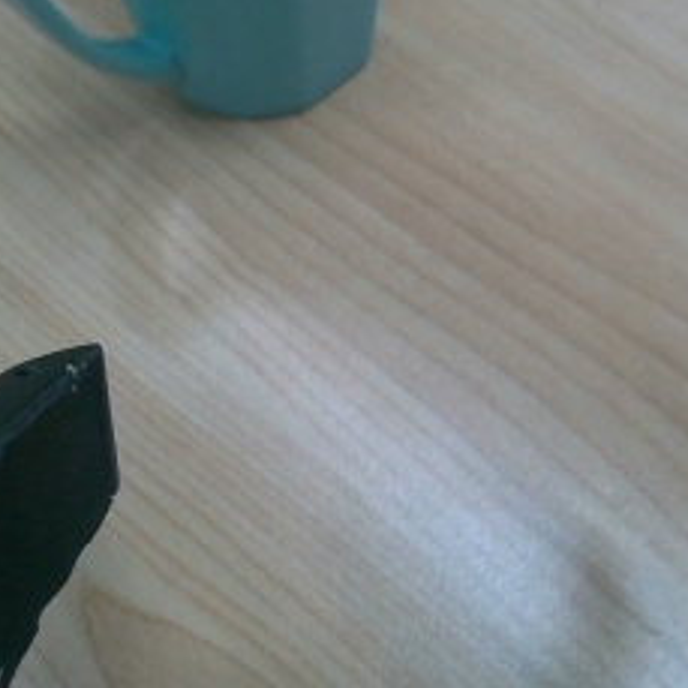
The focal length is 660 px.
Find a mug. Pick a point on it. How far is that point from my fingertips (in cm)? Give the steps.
Where the fingertips would meet: at (423, 364), depth ≈ 11.2 cm
Mug: at (250, 37), depth ≈ 17.1 cm
Forward = object depth - fingertip depth = 17.1 - 11.2 = 5.9 cm
Right of the fingertips ≈ -4.1 cm
Down from the fingertips ≈ -8.3 cm
Distance = √(forward² + right² + down²) = √(5.9² + (-4.1)² + (-8.3)²) = 11.0 cm
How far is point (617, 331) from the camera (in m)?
0.156
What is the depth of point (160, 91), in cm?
20.4
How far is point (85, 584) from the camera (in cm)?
12.7
